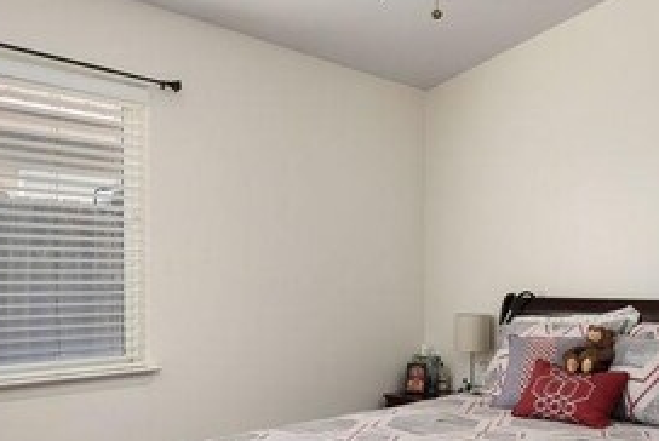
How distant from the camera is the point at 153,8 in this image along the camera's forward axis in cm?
330

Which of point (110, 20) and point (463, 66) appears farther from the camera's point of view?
point (463, 66)

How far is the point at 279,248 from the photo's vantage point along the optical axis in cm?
357

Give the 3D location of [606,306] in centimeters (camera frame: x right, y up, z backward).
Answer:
(142, -44, -308)

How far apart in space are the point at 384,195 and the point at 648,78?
166 centimetres

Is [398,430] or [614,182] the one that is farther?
[614,182]

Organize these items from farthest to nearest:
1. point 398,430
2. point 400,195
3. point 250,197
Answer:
point 400,195 > point 250,197 > point 398,430

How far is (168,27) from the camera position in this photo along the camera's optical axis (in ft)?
10.9

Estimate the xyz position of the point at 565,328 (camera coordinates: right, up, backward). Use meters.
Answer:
(1.09, -0.49, -2.79)

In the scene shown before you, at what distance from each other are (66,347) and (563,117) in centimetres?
272

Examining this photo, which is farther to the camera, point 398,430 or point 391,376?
point 391,376

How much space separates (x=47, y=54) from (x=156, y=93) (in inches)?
17.9

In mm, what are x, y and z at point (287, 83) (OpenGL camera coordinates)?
(-192, 708, -3720)

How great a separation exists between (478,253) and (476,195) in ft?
1.19

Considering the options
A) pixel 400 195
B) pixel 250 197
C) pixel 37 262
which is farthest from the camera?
pixel 400 195

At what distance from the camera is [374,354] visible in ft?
12.9

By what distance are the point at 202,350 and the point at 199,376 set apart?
0.43 feet

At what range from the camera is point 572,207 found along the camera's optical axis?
3414mm

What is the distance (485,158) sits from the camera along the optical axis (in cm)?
396

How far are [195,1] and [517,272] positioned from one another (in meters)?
2.16

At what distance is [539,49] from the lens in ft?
12.2

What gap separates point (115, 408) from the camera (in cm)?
296

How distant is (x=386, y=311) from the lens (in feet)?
13.2
